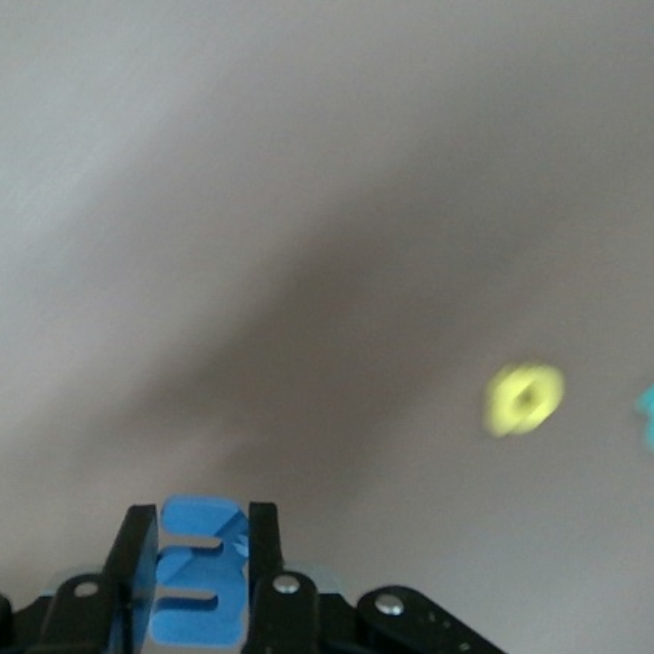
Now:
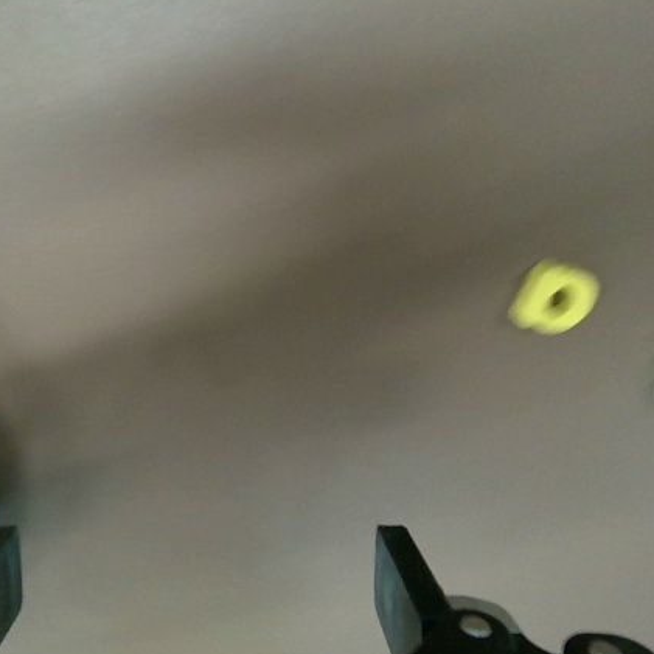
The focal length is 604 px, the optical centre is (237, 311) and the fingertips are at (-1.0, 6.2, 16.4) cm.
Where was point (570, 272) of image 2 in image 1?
[532, 370]
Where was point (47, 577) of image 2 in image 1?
out of view
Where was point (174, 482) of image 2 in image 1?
out of view
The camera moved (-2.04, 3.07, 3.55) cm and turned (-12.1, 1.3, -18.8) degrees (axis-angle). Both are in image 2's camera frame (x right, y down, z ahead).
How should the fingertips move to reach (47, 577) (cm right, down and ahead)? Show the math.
In image 1: out of view, so can't triangulate
Depth ≈ 29.1 cm
Right of the camera ≈ -9.3 cm
Down from the camera ≈ 12.9 cm
Offset = (right, down, depth) - fingertips = (-9.3, 12.9, 29.1) - (-1.0, 6.2, 16.4) = (-8.3, 6.7, 12.7) cm
Between the fingers? no
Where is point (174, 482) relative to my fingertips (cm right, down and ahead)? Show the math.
In image 1: out of view, so can't triangulate
Depth ≈ 26.8 cm
Right of the camera = (x - centre x) * depth / focal length = (174 - 237) * 26.8 / 604 = -2.8 cm
Down from the camera = (y - centre y) * depth / focal length = (482 - 311) * 26.8 / 604 = 7.6 cm
Offset = (right, down, depth) - fingertips = (-2.8, 7.6, 26.8) - (-1.0, 6.2, 16.4) = (-1.8, 1.4, 10.4) cm
Between the fingers? no
